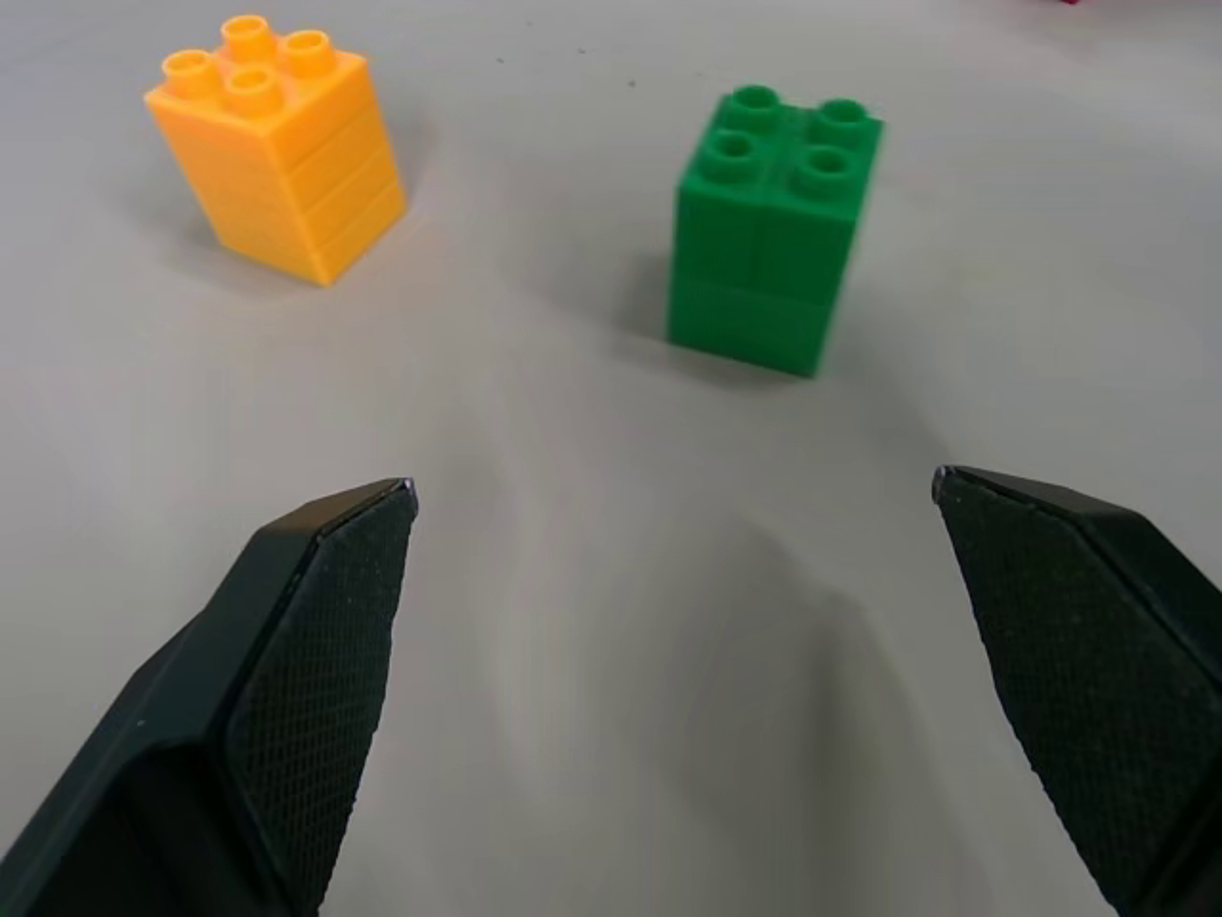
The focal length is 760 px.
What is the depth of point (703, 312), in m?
0.147
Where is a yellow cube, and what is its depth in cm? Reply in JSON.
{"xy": [279, 165], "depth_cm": 15.1}
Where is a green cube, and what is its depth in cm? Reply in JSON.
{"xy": [774, 230], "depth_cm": 13.2}
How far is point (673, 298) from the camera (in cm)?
14.7
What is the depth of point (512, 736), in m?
0.111
